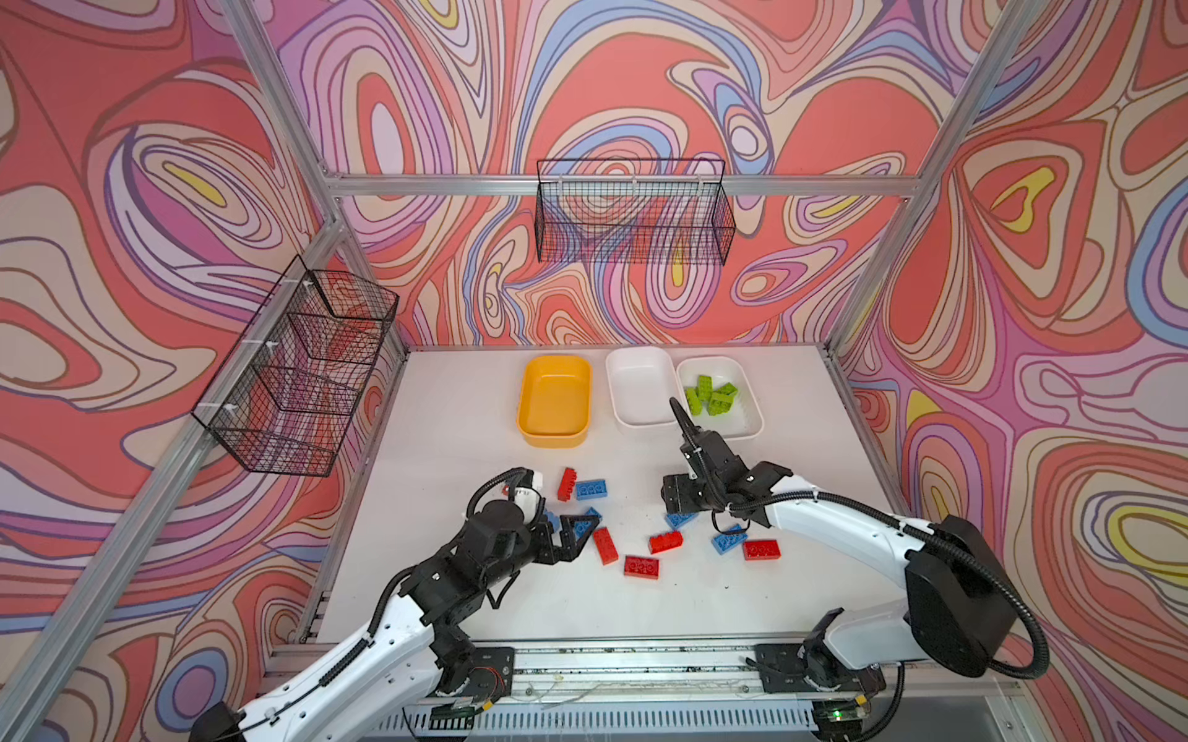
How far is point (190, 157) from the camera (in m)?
0.634
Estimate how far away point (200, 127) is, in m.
0.652
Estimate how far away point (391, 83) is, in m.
0.813
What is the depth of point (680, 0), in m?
0.750
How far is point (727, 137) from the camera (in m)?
0.898
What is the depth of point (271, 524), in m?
0.782
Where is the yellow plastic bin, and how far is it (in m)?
(555, 409), 1.095 m
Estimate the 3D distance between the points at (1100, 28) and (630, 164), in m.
0.694
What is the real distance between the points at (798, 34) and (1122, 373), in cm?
70.0
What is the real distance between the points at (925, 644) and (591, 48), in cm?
97.8
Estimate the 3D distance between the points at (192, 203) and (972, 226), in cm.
126.0
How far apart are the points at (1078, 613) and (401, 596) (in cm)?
91.3
